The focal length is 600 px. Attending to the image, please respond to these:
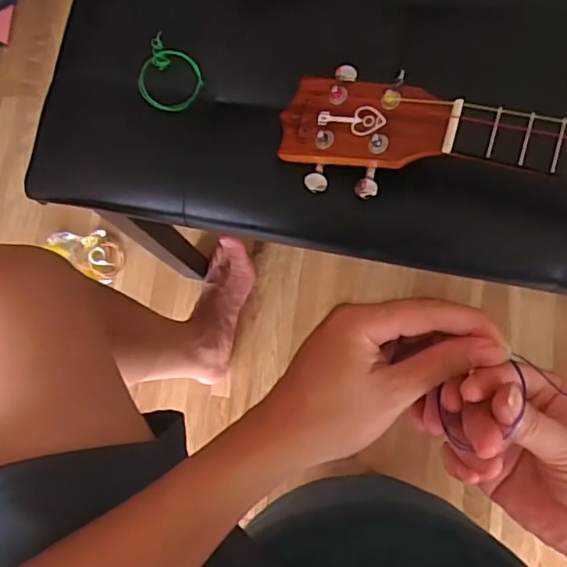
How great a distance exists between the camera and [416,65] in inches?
18.25

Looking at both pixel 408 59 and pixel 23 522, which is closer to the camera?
pixel 23 522

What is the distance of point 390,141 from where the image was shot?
15.76 inches

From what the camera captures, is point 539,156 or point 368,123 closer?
point 539,156

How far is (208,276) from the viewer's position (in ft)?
3.01

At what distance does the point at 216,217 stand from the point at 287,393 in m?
0.19

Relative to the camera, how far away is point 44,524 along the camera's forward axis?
373 mm

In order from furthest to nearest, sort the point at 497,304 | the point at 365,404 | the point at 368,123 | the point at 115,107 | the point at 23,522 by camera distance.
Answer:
the point at 497,304 → the point at 115,107 → the point at 368,123 → the point at 23,522 → the point at 365,404

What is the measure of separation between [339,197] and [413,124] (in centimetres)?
7.6

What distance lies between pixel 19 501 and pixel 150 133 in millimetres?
274

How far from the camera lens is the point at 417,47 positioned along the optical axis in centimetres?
46.6

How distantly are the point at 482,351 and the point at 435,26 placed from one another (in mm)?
291

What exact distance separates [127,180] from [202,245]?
0.49 metres

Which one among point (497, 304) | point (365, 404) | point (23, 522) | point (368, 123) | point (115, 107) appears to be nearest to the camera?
point (365, 404)

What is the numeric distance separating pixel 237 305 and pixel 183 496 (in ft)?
1.88

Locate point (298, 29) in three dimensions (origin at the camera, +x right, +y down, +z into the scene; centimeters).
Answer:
(1.2, -20.4, 47.7)

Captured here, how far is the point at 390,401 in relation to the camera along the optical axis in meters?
0.30

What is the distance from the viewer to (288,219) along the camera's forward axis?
454 millimetres

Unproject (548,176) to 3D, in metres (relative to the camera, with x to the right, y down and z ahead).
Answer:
(0.163, -0.066, 0.366)

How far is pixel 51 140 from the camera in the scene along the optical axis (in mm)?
489

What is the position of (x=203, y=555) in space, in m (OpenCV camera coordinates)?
(-0.044, 0.149, 0.326)

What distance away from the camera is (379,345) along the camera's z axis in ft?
1.01

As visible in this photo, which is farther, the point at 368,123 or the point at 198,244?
the point at 198,244
